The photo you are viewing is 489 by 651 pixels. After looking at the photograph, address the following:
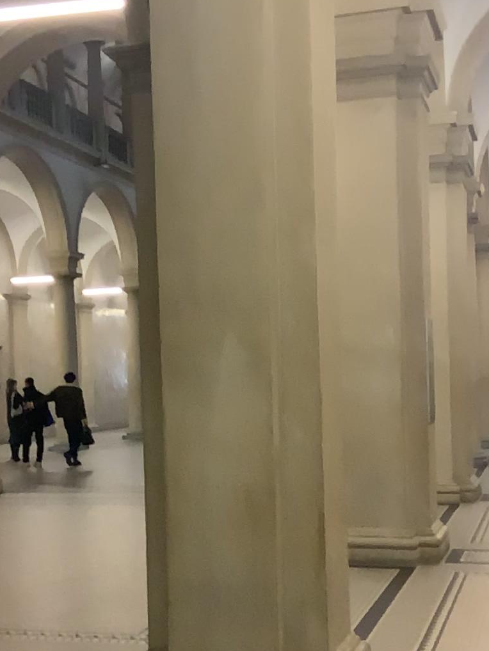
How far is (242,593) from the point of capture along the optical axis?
454 centimetres

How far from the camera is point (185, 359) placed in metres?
4.69

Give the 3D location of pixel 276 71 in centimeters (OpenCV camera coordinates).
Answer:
(15, -118, 478)

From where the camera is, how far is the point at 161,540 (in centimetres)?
465

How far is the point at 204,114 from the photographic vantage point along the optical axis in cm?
469

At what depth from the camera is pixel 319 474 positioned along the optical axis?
4.73 meters

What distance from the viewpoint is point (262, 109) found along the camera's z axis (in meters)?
4.73

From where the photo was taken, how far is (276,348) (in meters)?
4.55

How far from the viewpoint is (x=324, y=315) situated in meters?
4.87

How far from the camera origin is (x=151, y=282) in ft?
15.8
